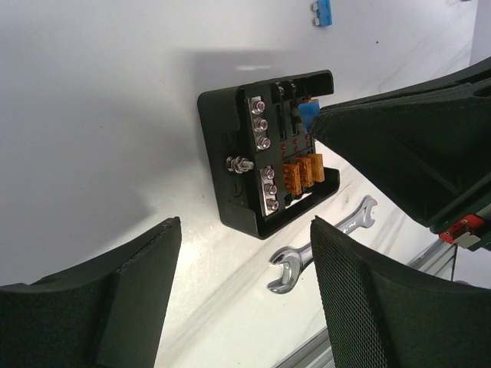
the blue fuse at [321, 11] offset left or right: 63 mm to the right
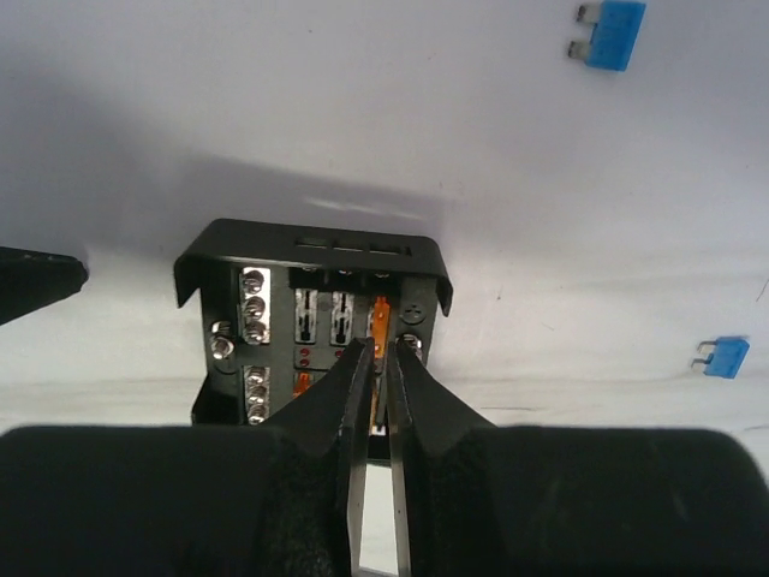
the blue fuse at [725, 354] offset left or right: 153 mm to the right
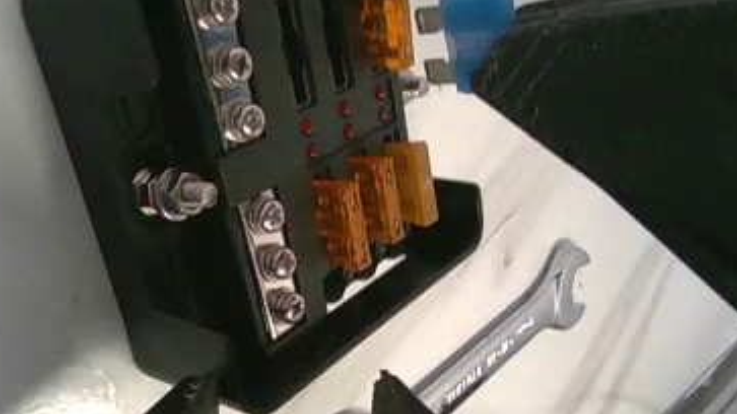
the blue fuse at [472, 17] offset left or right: 36 mm to the right
